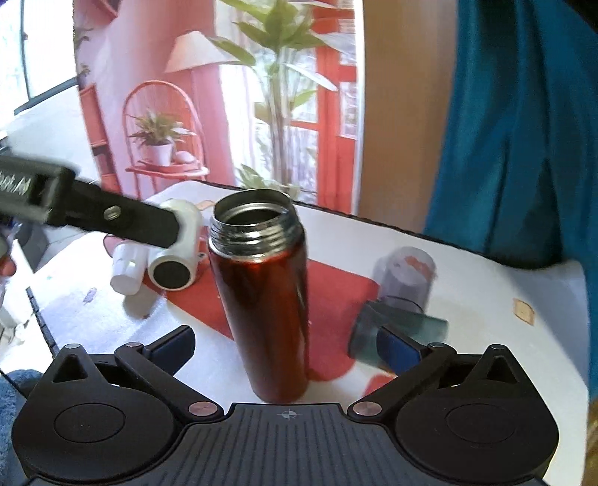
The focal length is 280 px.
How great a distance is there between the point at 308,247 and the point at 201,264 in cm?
17.5

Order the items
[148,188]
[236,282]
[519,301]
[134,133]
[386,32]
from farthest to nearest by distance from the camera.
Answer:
[148,188] > [134,133] > [386,32] > [519,301] > [236,282]

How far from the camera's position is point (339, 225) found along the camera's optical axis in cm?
50.2

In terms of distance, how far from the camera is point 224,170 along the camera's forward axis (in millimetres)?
867

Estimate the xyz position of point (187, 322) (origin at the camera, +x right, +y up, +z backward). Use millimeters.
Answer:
(-127, -79, -340)

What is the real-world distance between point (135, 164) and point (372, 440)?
48.55 inches

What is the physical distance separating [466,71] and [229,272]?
0.40 m

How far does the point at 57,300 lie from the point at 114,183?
956 millimetres

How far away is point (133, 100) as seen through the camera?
80.1 centimetres

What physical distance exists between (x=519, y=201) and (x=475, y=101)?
15.7cm

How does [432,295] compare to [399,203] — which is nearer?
[432,295]

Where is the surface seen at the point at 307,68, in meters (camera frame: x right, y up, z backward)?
(0.051, 0.474, -0.570)

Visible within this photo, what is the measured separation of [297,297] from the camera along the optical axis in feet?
0.57

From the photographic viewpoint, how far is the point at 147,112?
0.82m

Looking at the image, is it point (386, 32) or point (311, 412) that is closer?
point (311, 412)

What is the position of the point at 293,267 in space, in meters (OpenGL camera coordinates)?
(0.004, -0.004, -0.158)

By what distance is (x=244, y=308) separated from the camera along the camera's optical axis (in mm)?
169

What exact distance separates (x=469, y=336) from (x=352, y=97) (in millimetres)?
575

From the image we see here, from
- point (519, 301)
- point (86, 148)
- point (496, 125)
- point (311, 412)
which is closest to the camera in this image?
point (311, 412)

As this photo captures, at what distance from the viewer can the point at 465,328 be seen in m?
0.30

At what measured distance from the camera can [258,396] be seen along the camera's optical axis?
255mm

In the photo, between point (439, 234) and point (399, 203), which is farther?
point (399, 203)

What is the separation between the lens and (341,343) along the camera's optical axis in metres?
0.30
